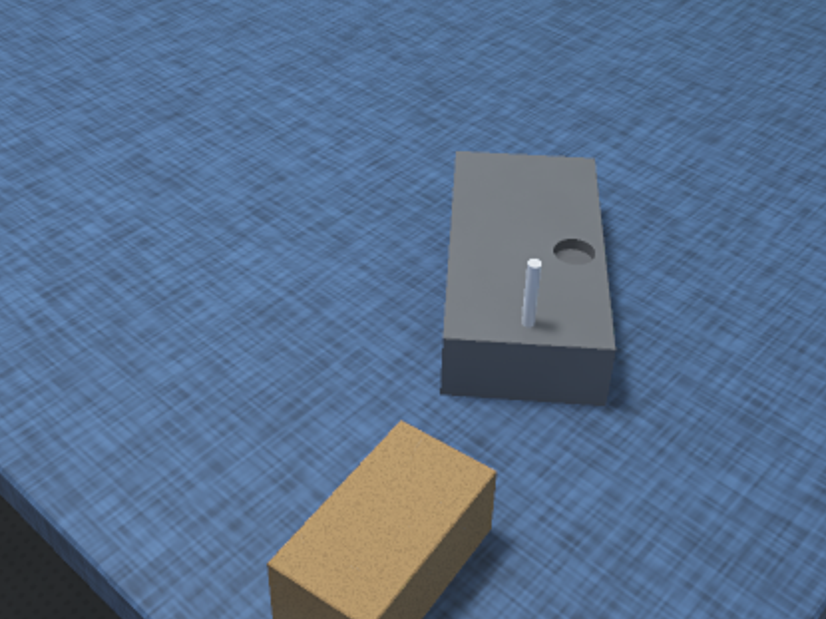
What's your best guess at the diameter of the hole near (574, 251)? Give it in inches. 1
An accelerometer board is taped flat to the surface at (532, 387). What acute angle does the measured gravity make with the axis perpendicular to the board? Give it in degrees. 90
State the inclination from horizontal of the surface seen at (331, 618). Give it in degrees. 89
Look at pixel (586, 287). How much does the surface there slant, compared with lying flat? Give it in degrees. 0
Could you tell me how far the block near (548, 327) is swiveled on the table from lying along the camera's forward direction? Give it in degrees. 3
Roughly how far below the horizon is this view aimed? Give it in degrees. 42
